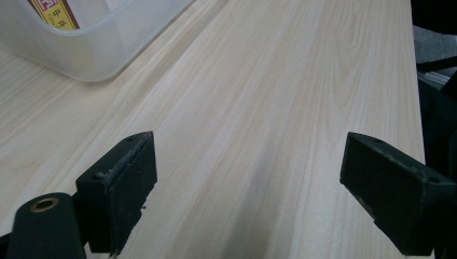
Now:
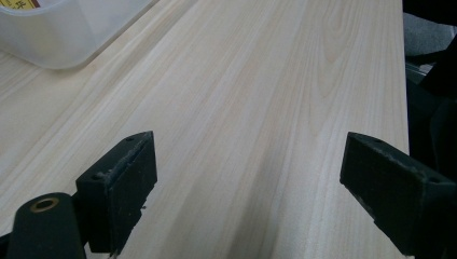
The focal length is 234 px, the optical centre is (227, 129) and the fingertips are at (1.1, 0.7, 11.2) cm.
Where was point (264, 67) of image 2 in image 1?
[282, 79]
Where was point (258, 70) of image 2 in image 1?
[277, 82]
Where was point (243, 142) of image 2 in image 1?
[266, 151]
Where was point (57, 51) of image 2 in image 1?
[90, 65]
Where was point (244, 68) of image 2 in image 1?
[263, 80]
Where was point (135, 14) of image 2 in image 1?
[159, 29]
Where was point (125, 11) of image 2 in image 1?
[152, 26]
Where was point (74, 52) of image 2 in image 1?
[106, 66]
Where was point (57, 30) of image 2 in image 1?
[94, 47]
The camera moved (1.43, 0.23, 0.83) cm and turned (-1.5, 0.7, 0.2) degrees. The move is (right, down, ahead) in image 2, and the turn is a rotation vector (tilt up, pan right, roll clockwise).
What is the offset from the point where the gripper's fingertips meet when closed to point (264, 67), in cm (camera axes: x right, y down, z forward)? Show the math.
Match in image 1: (282, 79)
Lens distortion: small
With the camera's turn undone = (282, 79) rotated by (1.5, -0.7, -0.2) degrees = (279, 73)
Disparity in x = 279 - 264 = 15 px
Pixels from centre = 279 - 227 = 52 px
Depth = (focal length * move right - pixels from centre * move ahead) / disparity = (234 * 1.43 - 52 * 0.83) / 15 = (334.62 - 43.16) / 15 = 291.46 / 15 = 19.4 cm
Right of the camera = (x - centre x) * depth / focal length = (264 - 227) * 19.4 / 234 = 3.1 cm
Down from the camera = (y - centre y) * depth / focal length = (67 - 129) * 19.4 / 234 = -5.1 cm
From the fingertips = (right, down, depth) - fingertips = (3.1, -5.1, 19.4) - (1.1, 0.7, 11.2) = (2.0, -5.8, 8.2) cm
Between the fingers? no
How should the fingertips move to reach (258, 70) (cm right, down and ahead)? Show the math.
Match in image 1: (277, 82)
Lens distortion: small
With the camera's turn undone = (277, 82) rotated by (1.5, -0.7, -0.2) degrees = (274, 76)
Disparity in x = 274 - 258 = 16 px
Pixels from centre = 274 - 227 = 47 px
Depth = (focal length * move right - pixels from centre * move ahead) / disparity = (234 * 1.43 - 47 * 0.83) / 16 = (334.62 - 39.01) / 16 = 295.61 / 16 = 18.5 cm
Right of the camera = (x - centre x) * depth / focal length = (258 - 227) * 18.5 / 234 = 2.5 cm
Down from the camera = (y - centre y) * depth / focal length = (70 - 129) * 18.5 / 234 = -4.7 cm
From the fingertips = (right, down, depth) - fingertips = (2.5, -4.7, 18.5) - (1.1, 0.7, 11.2) = (1.4, -5.4, 7.3) cm
Between the fingers? no
